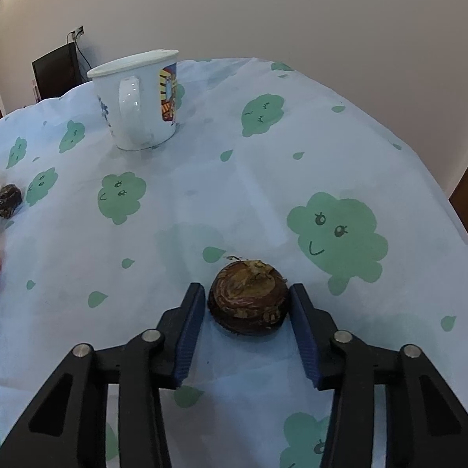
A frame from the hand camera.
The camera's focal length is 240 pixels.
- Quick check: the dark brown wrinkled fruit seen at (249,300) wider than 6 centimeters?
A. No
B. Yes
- A
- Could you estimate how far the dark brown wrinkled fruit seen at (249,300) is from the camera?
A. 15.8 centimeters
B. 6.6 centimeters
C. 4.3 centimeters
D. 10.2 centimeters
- D
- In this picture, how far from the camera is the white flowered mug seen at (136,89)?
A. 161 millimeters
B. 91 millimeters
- A
